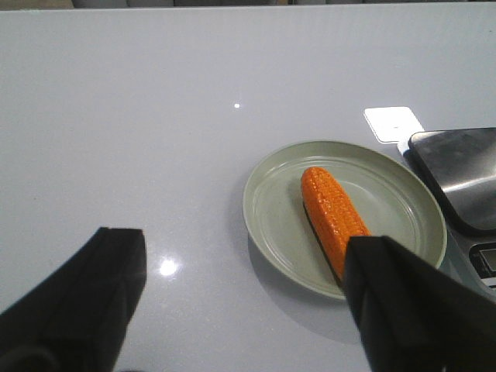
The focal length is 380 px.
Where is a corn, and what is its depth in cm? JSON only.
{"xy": [335, 218], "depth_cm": 35.0}
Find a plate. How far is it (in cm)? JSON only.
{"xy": [397, 207], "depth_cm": 40.7}
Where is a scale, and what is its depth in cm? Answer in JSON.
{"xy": [453, 162], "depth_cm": 41.7}
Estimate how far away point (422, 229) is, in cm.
38.2
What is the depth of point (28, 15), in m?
0.71
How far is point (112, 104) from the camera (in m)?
0.53
